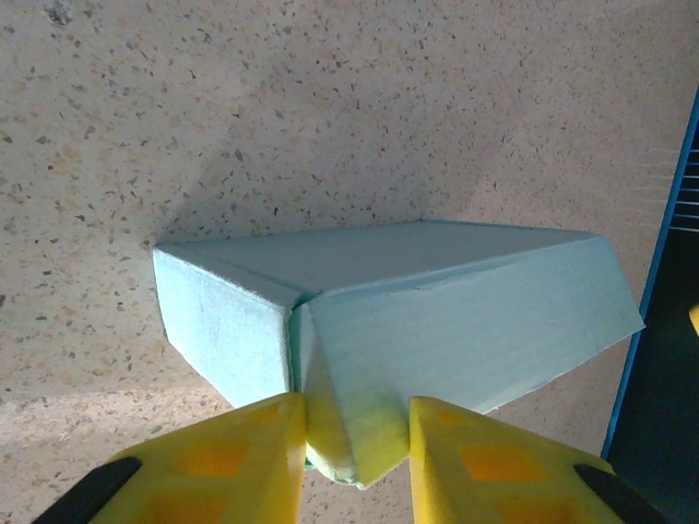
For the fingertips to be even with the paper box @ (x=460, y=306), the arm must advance 2.8 centimeters.
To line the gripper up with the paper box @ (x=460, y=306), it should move 2.8 centimeters to the right and 1.1 centimeters up.
